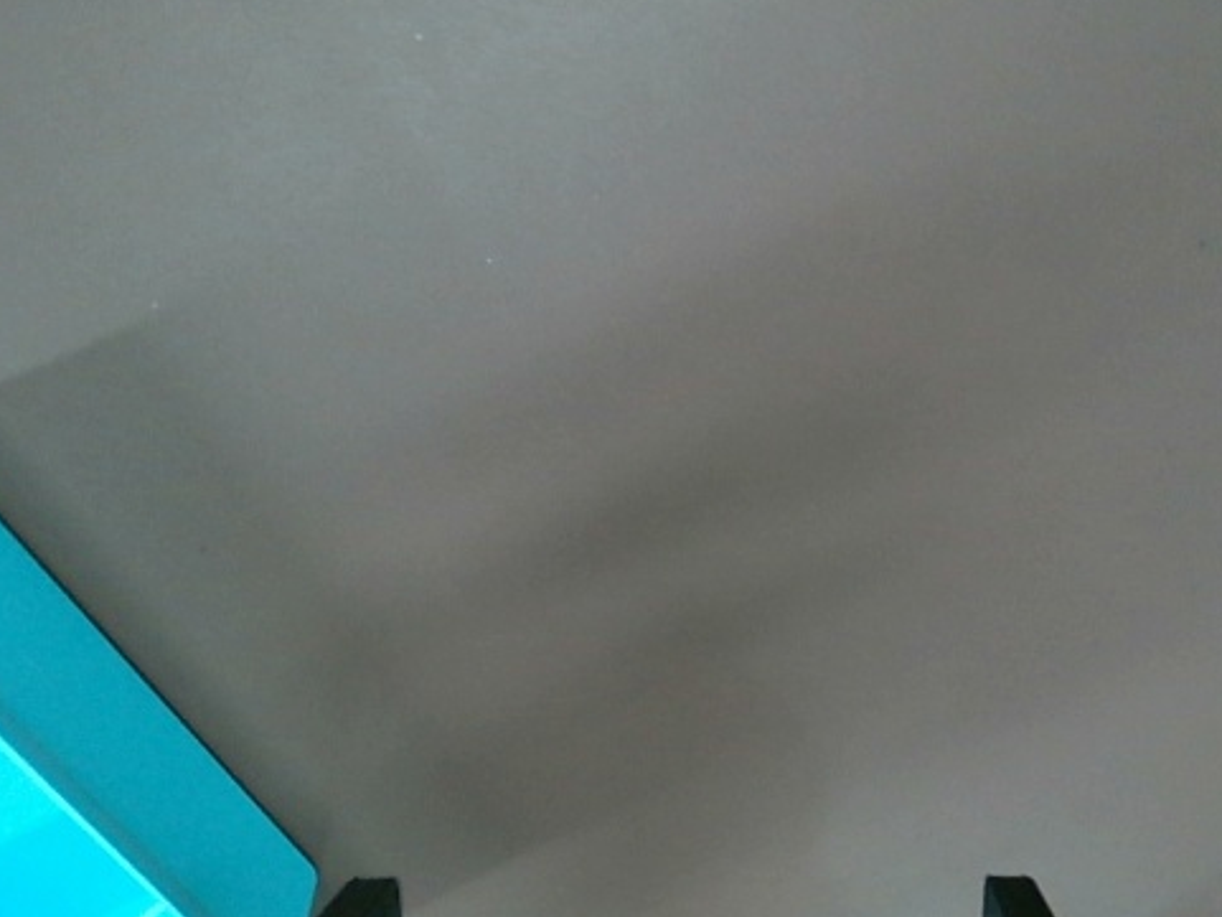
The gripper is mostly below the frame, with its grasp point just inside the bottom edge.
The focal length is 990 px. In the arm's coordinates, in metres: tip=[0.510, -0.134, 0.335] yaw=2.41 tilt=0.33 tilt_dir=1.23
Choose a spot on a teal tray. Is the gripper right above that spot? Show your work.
Teal tray: at (52, 791)
Where the gripper would land: (642, 388)
Offset right in the image ≈ -0.250 m
Offset up in the image ≈ -0.126 m
Image right, in the arm's axes = (cos(yaw), sin(yaw)) = (cos(2.41), sin(2.41)) = (-0.744, 0.668)
Image up, in the arm's axes = (-sin(yaw), cos(yaw)) = (-0.668, -0.744)
Move = offset right × image right + offset up × image up = -0.250 × (-0.744, 0.668) + (-0.126) × (-0.668, -0.744) = (0.270, -0.073) m
New position = tip + move = (0.510, -0.134) + (0.270, -0.073) = (0.780, -0.207) m
Distance to move = √(0.270² + (-0.073)²) = 0.280 m
Lined up (within 0.02 m)? 0.280 ≥ 0.02, so no
